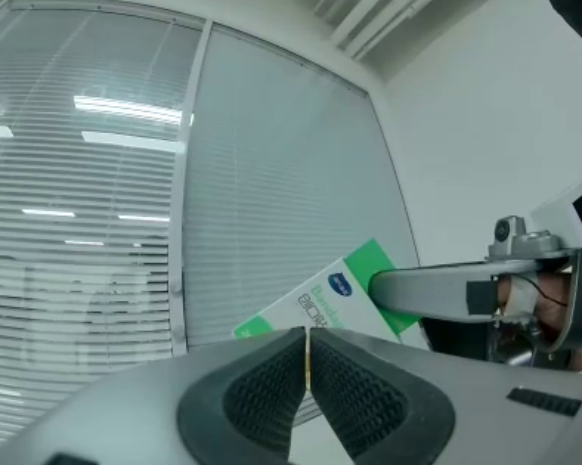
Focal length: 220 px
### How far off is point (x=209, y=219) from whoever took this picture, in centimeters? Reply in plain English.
The range from the camera to point (x=209, y=219) is 61.4 cm.

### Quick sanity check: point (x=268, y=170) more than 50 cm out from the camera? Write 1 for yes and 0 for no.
1

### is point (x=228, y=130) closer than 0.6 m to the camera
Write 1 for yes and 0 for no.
0

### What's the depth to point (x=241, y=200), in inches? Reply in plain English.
Along the camera's viewing axis, point (x=241, y=200) is 26.8 in out.

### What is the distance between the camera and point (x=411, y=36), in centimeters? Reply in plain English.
The range from the camera to point (x=411, y=36) is 121.8 cm.

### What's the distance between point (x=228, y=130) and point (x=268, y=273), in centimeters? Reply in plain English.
distance from point (x=228, y=130) to point (x=268, y=273) is roughly 50.4 cm

